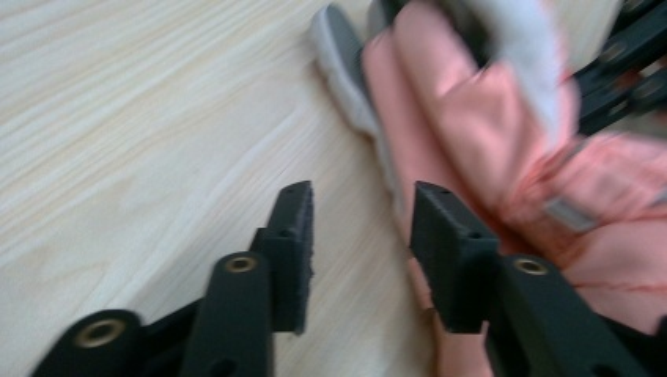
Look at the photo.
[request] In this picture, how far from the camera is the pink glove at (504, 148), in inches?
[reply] It's roughly 5.7 in from the lens.
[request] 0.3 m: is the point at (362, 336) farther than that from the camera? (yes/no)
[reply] no
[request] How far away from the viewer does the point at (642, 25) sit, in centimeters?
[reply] Approximately 14.4 cm.
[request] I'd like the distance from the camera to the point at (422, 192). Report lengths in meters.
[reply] Depth: 0.098 m.
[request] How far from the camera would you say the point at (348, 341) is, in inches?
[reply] Around 5.7 in.
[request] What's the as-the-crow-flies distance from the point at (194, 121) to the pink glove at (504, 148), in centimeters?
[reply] About 14.6 cm.
